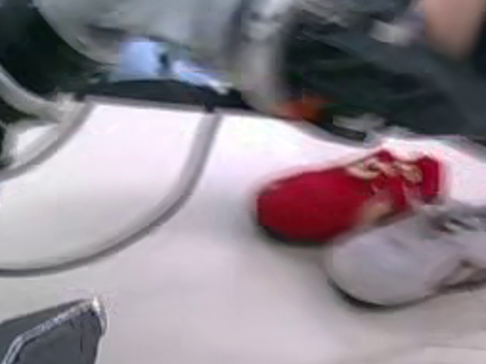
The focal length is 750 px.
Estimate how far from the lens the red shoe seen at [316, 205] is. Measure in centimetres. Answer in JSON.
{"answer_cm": 61.0}

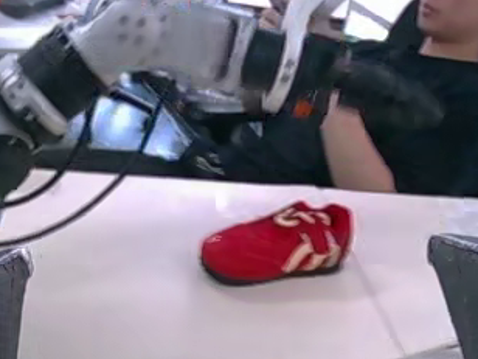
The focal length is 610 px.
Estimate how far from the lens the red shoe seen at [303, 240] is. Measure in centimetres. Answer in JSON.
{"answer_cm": 60.3}

